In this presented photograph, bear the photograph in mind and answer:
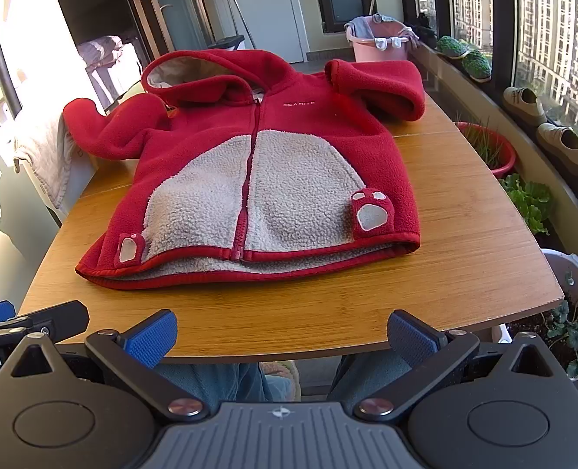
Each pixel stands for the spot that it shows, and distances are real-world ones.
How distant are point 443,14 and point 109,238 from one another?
207.5 cm

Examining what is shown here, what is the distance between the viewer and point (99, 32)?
1577 millimetres

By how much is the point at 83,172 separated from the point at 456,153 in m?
0.61

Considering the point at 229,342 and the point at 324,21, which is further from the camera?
the point at 324,21

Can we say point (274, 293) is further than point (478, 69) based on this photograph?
No

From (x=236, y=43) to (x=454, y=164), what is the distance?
2.00 metres

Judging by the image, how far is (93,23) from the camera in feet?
4.82

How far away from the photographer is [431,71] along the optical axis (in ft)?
5.59

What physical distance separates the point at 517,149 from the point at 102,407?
4.108 ft

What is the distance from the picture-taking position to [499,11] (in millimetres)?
881

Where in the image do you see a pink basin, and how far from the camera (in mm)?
(377,40), 1652 mm

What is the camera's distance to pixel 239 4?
206.0cm

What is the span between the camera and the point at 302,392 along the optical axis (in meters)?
0.60

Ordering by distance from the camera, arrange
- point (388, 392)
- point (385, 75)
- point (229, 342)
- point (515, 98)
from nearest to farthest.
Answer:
1. point (388, 392)
2. point (229, 342)
3. point (385, 75)
4. point (515, 98)

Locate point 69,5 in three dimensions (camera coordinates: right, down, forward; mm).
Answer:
(-1330, -1408, 1261)

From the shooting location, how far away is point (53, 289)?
32.3 centimetres

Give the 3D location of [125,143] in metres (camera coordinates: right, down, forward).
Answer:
(-0.239, -0.134, 0.421)

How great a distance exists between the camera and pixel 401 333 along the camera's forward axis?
11.0 centimetres
